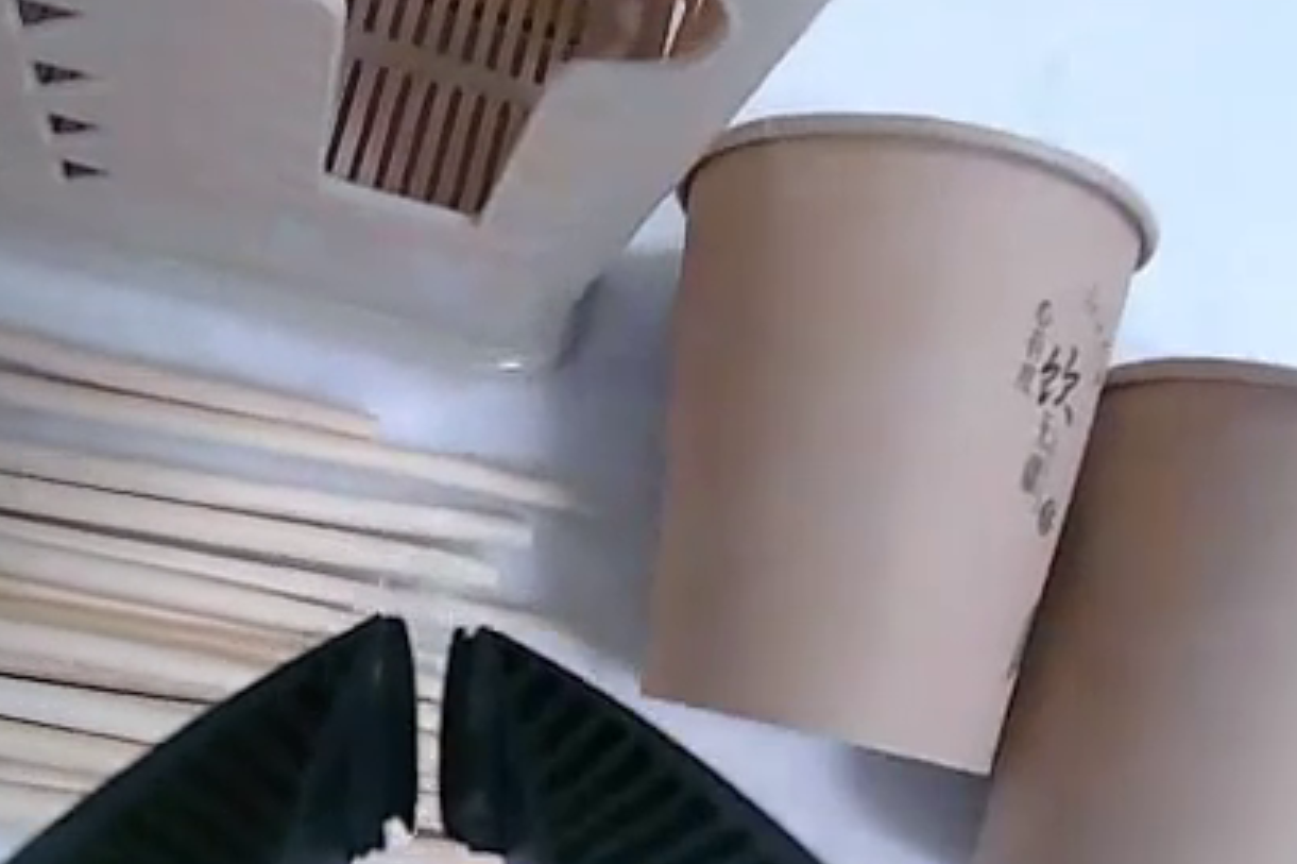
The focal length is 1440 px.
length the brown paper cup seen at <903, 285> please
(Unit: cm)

roughly 8.4cm

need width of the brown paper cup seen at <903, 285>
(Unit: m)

roughly 0.058m

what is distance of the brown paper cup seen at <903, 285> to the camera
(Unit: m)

roughly 0.198m

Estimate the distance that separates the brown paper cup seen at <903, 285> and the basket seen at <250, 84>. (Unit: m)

roughly 0.091m

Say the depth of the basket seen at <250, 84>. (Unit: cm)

roughly 17.6cm

